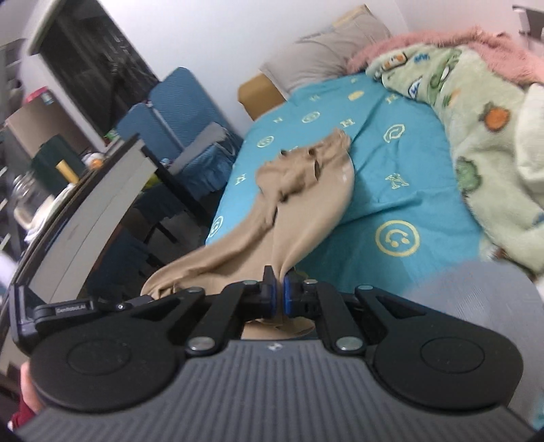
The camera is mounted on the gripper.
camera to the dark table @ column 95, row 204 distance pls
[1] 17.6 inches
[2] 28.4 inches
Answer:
2
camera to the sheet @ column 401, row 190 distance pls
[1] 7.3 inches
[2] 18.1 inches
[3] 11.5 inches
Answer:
2
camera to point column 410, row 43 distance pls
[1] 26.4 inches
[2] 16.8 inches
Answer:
1
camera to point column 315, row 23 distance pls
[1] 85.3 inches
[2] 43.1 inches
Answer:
2
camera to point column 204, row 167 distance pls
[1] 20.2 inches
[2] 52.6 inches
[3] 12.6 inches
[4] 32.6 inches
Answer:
2
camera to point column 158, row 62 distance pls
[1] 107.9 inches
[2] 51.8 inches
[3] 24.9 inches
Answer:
2
